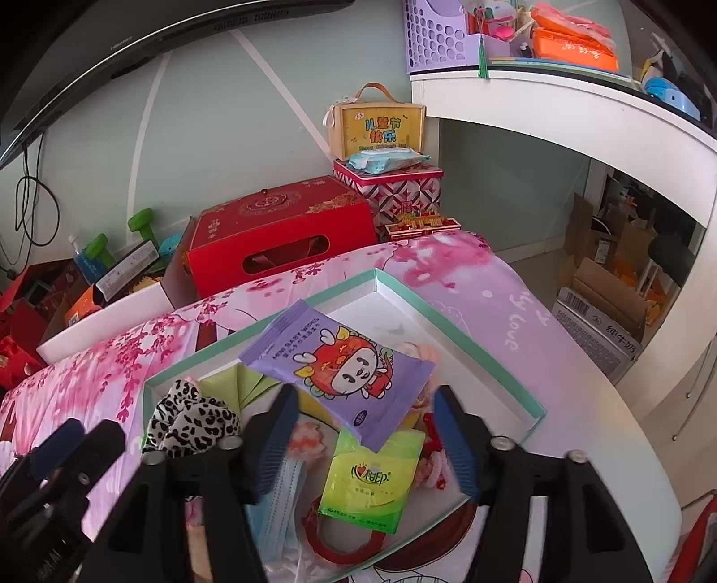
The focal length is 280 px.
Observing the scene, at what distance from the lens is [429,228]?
0.54m

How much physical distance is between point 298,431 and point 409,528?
4.34 inches

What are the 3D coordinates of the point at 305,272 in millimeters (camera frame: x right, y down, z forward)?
(-80, -61, 373)

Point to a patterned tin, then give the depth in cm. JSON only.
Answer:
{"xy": [390, 189], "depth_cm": 51.5}

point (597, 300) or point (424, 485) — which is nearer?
point (424, 485)

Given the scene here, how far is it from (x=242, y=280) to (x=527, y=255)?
1276 millimetres

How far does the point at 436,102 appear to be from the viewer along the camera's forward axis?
0.45 meters

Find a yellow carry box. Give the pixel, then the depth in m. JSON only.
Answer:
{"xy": [376, 130], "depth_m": 0.509}

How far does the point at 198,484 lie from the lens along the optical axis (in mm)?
59

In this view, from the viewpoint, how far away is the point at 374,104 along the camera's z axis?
462 mm

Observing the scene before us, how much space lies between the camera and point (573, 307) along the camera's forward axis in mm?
387

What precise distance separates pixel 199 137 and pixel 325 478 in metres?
0.69

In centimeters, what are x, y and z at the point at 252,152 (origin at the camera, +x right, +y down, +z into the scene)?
(-26.2, -38.8, 52.8)

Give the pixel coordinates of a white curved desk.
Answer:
(559, 117)

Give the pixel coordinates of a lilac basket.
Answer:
[434,40]

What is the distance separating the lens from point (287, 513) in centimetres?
13.4

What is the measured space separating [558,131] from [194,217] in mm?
763

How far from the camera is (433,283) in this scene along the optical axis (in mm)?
327

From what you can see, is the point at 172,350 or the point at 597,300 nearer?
the point at 172,350

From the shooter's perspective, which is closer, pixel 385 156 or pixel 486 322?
pixel 486 322

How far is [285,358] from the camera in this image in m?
0.15
